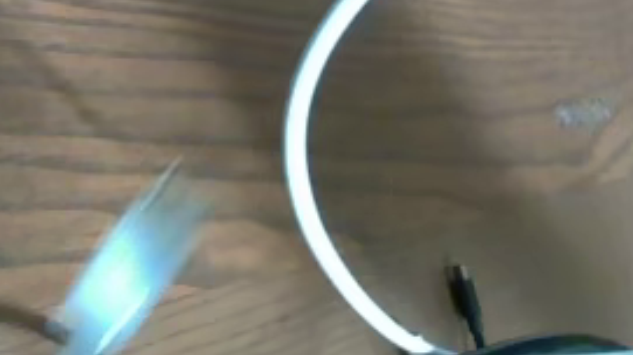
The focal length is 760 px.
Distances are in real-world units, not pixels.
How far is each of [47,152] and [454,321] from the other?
21.6cm

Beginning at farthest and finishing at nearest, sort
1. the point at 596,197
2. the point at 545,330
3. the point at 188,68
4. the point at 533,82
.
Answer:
the point at 596,197 > the point at 533,82 > the point at 545,330 > the point at 188,68

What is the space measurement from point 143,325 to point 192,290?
0.89 inches

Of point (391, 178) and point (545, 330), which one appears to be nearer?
point (391, 178)

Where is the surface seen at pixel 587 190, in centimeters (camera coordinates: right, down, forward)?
(16.7, 1.0, 50.1)

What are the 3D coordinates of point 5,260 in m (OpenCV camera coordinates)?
(-0.081, 0.021, 0.189)

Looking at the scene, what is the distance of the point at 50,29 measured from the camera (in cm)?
21.3

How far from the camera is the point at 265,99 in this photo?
27.9 cm

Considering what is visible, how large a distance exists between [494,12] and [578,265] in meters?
0.16

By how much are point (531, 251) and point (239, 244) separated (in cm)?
22.3

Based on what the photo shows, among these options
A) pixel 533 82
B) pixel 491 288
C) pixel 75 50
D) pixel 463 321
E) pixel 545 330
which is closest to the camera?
pixel 75 50

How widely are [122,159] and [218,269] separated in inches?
1.94

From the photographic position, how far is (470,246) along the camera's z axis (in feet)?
1.24

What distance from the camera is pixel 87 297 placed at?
0.677 ft

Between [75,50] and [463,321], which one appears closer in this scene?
[75,50]

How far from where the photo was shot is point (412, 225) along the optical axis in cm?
34.0

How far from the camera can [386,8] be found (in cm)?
35.2

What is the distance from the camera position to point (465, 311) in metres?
0.36

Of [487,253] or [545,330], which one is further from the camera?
[545,330]

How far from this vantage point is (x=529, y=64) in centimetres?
46.0

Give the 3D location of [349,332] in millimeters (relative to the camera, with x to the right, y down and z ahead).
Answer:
(12, 60, 294)

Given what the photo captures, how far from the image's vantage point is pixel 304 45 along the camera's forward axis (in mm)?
302

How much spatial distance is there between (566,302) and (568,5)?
0.19 metres
